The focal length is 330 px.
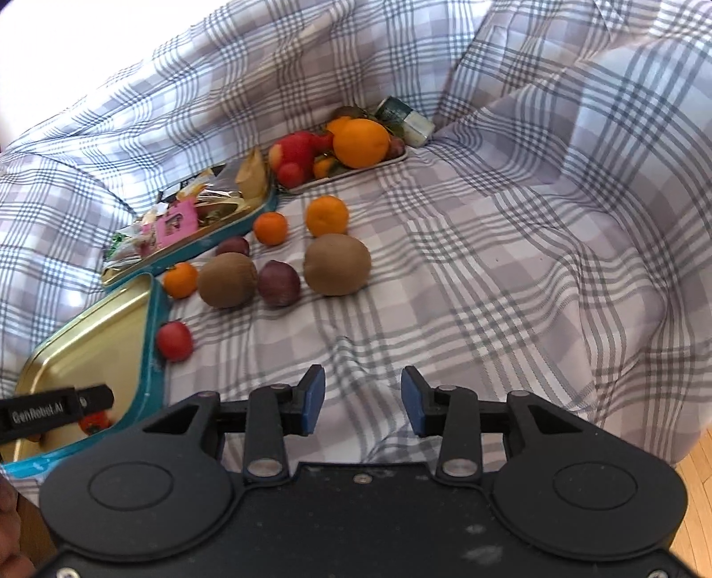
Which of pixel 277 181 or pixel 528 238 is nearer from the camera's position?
pixel 528 238

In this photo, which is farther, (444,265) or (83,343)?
(83,343)

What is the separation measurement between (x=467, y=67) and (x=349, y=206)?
26.2 cm

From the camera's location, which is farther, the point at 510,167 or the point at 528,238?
the point at 510,167

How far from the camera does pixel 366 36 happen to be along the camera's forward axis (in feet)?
1.272

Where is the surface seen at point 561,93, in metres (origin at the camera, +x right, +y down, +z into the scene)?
(0.169, -0.172, 0.211)

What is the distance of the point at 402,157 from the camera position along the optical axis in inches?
16.60

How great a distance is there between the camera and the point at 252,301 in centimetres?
29.5

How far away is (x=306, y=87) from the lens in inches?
17.99

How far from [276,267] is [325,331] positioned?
0.073m

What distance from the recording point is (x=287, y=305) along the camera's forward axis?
0.904 feet

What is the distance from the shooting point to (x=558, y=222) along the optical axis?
0.270 metres

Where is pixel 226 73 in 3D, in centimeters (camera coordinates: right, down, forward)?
(-22.4, -35.3, 41.4)

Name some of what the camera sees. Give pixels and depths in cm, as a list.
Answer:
- plaid sheet [490, 267]: 25.2 cm

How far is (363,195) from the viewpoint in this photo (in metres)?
0.387

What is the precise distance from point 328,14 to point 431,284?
409 mm

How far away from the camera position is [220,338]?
0.887ft

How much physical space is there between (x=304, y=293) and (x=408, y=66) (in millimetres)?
398
